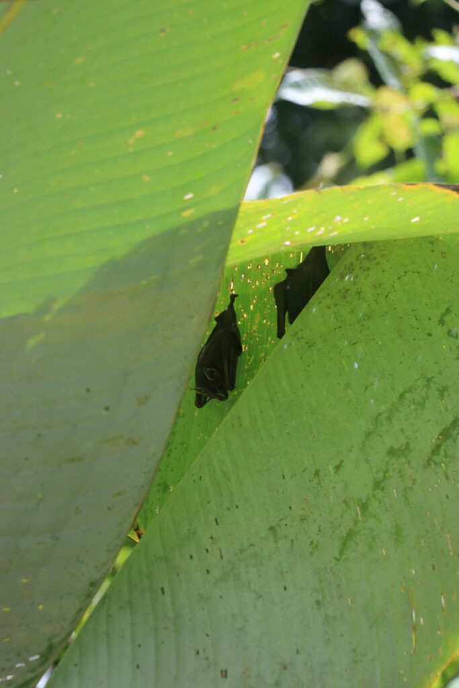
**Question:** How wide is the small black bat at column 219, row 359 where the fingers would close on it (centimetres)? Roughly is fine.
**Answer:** 3

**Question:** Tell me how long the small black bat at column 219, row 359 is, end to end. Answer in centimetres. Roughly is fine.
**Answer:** 9

